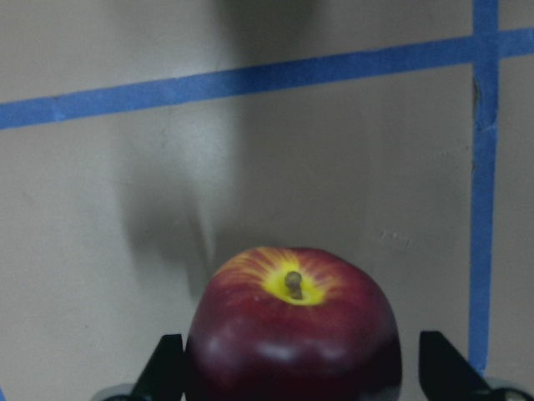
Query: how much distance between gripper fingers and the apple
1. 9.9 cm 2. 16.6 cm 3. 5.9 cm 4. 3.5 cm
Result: 4
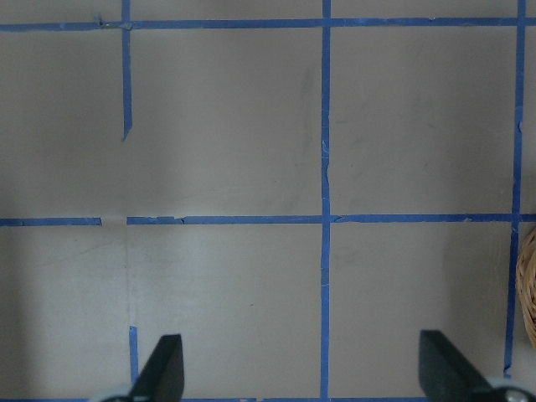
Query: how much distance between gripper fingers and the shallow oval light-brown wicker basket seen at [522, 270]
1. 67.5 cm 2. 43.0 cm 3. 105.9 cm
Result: 2
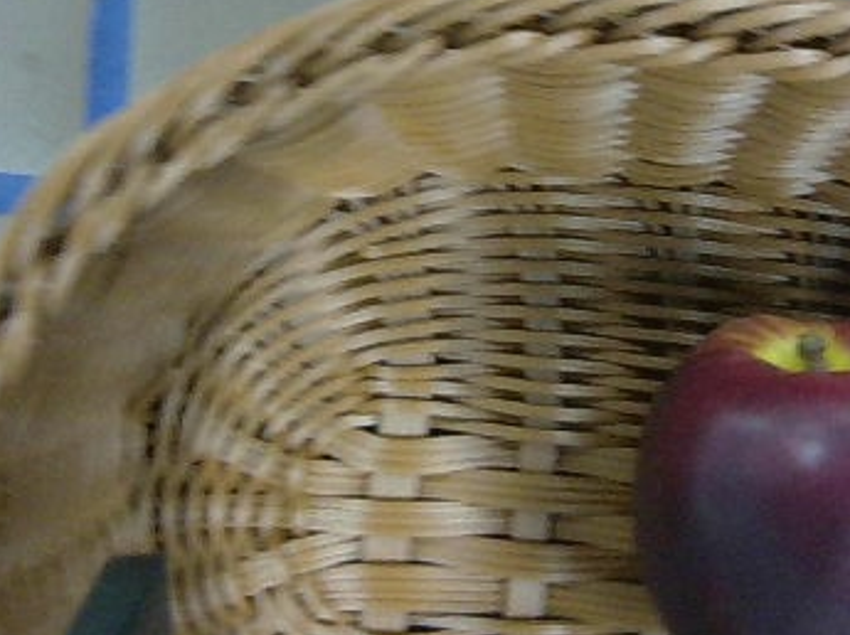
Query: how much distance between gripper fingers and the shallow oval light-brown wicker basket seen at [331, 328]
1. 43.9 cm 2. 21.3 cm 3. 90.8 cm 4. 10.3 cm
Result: 4
